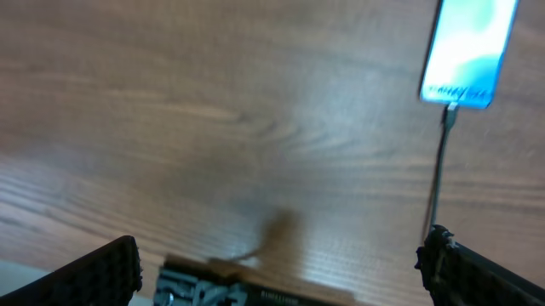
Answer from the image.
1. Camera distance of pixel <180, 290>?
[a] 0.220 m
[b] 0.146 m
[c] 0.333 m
c
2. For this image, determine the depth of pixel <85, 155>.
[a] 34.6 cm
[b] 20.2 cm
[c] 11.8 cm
a
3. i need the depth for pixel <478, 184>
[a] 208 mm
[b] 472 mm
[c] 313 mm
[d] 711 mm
c
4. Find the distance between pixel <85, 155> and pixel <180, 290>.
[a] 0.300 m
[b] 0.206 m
b
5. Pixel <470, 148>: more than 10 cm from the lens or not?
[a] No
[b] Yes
b
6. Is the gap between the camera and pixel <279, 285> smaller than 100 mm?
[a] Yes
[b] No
b
